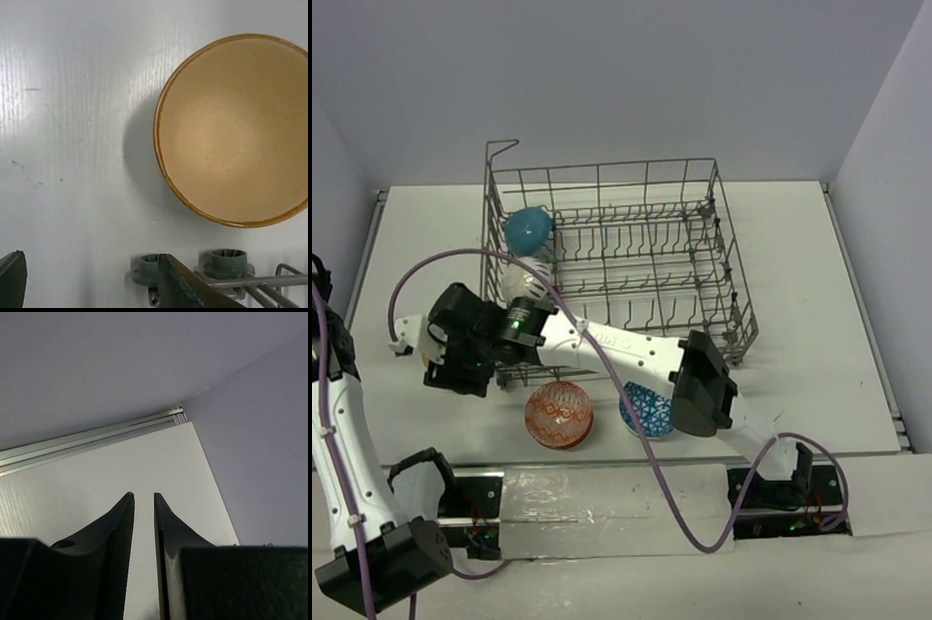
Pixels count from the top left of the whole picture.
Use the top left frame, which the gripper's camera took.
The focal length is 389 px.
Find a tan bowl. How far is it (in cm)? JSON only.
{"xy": [251, 128], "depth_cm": 27.2}
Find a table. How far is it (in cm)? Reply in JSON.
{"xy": [56, 126], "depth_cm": 28.0}
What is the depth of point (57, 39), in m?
0.273
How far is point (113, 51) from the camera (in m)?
0.276
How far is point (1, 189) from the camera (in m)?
0.284
